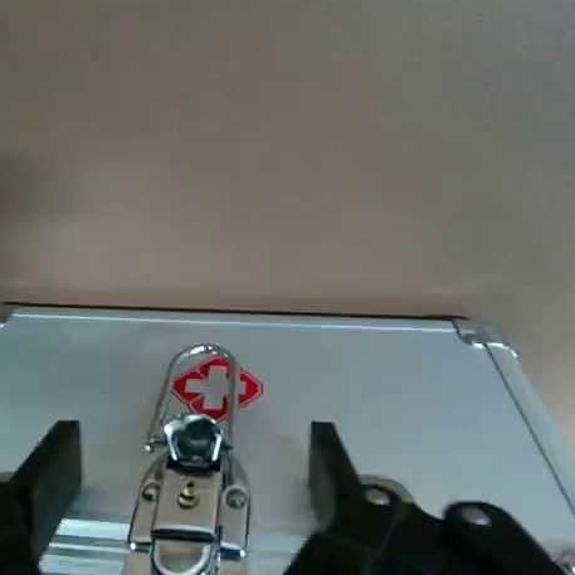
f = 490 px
The camera is separated from the chrome latch by 0.137 meters.
